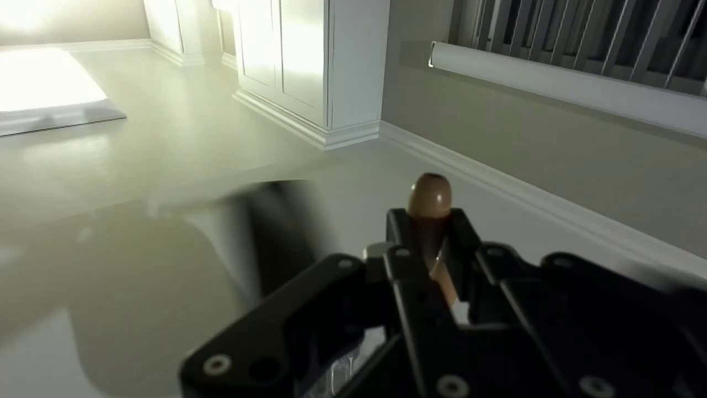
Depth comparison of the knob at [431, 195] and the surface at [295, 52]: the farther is the surface at [295, 52].
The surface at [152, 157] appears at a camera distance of 64.6 inches.
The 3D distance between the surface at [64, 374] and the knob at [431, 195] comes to 35.1 inches.
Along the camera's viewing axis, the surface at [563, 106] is 54.1 inches out.
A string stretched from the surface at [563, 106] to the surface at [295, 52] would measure 45.6 inches.
